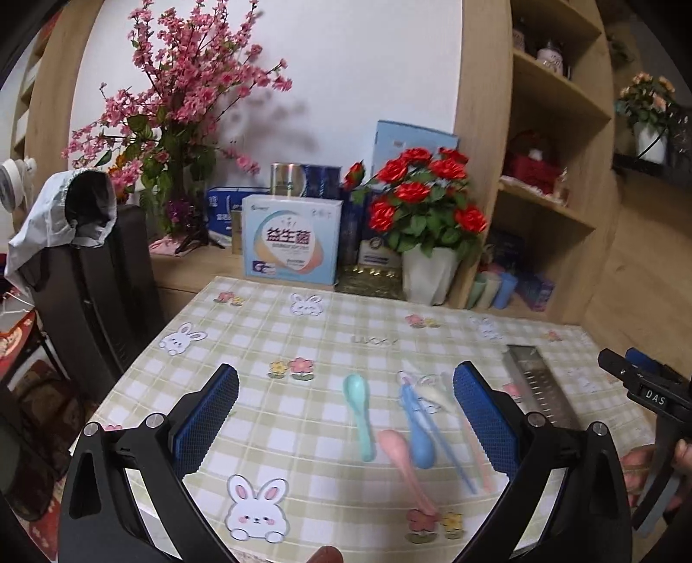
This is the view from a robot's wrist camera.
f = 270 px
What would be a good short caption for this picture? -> Gripper over a table of pastel utensils
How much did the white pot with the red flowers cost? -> Can't tell from the photo
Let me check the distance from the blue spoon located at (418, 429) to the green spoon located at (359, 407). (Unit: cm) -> 9cm
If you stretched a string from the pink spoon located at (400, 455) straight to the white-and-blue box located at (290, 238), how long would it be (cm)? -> 59cm
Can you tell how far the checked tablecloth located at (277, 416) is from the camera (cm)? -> 35cm
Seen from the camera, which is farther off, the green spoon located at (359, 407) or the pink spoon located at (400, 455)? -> the green spoon
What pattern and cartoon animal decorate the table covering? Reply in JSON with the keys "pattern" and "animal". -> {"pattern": "checked", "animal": "rabbit"}
